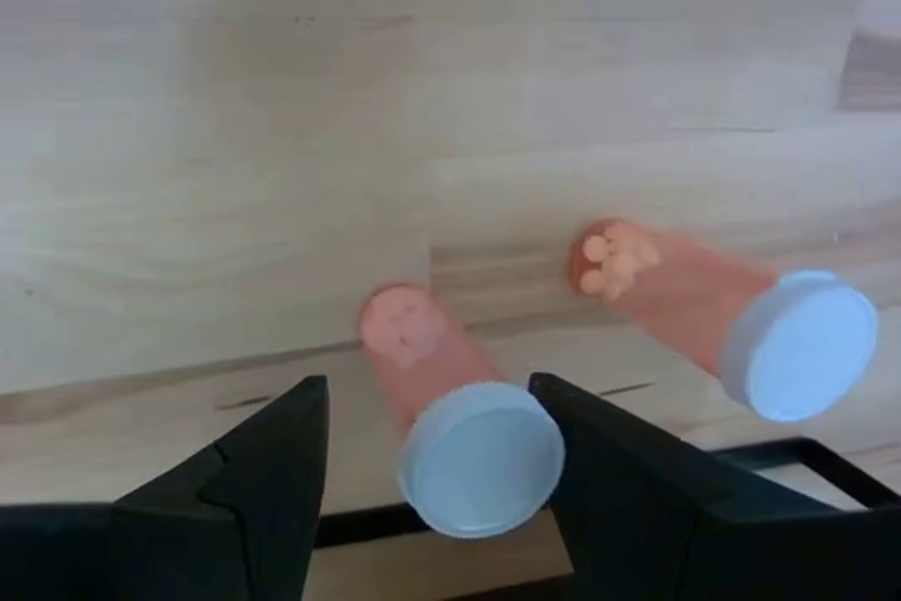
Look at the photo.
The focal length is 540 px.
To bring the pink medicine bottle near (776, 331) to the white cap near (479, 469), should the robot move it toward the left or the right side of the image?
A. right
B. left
B. left
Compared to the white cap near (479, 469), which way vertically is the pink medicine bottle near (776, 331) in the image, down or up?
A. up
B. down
A. up
